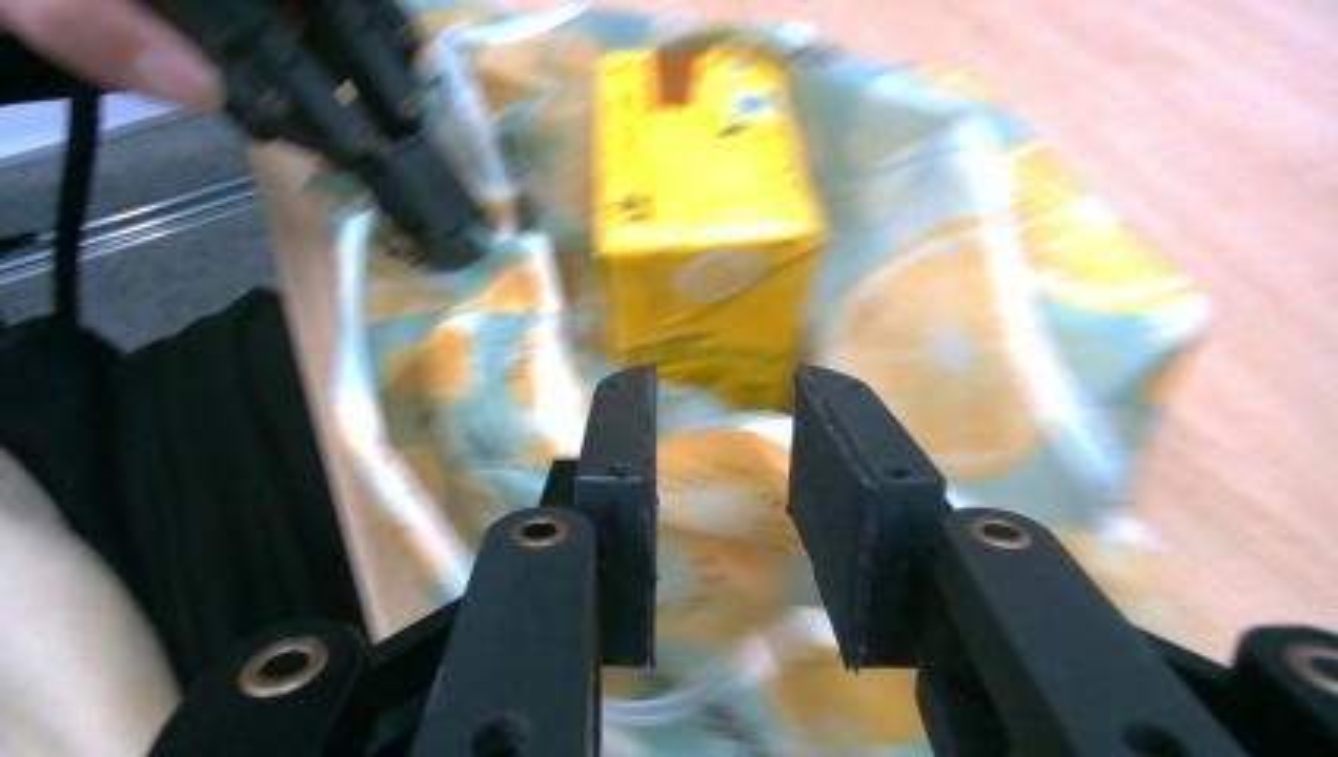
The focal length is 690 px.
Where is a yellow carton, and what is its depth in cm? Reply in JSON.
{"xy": [708, 222], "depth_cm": 12.7}
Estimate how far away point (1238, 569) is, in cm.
19.9
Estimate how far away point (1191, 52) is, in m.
0.352
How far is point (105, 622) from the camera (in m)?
0.191
